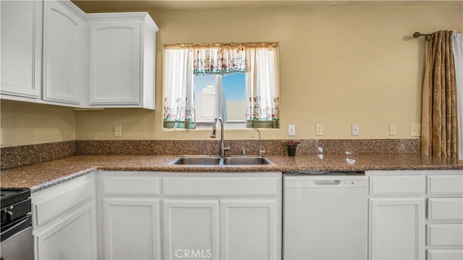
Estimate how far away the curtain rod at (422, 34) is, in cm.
230.9
